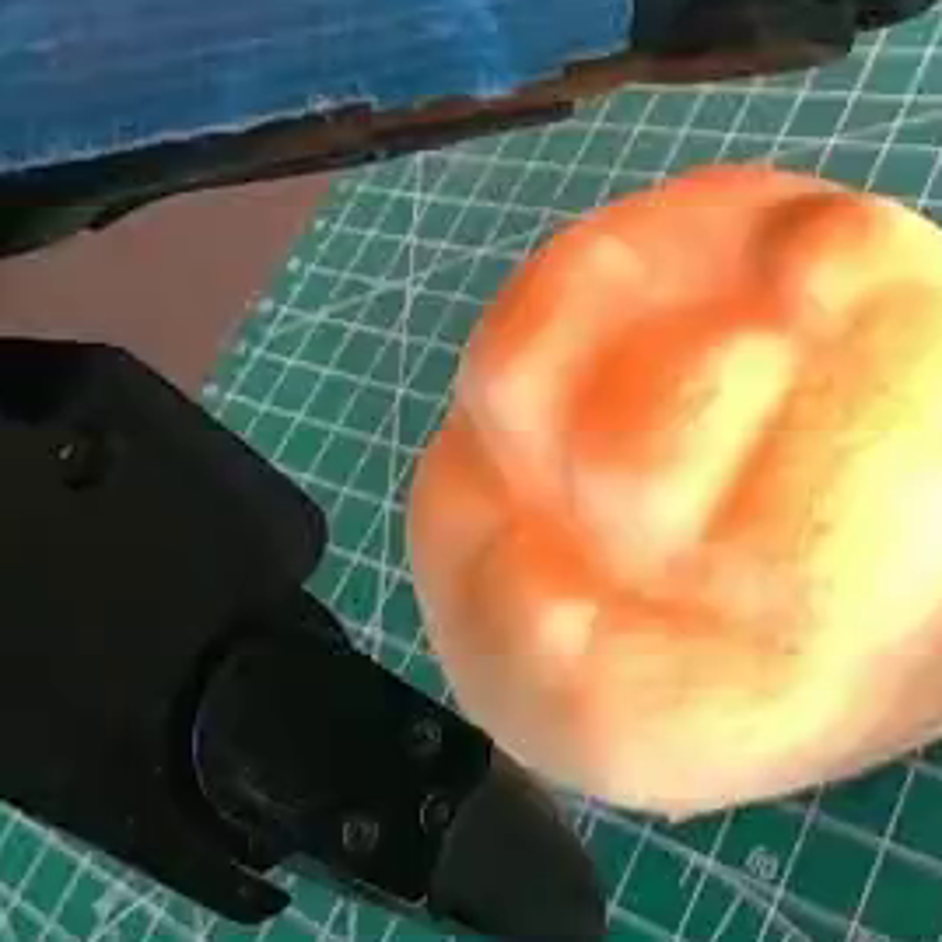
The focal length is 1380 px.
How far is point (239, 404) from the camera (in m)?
0.25
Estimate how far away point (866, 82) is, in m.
0.23
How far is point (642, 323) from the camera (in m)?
0.15
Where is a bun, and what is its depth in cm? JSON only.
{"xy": [737, 495], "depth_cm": 14.1}
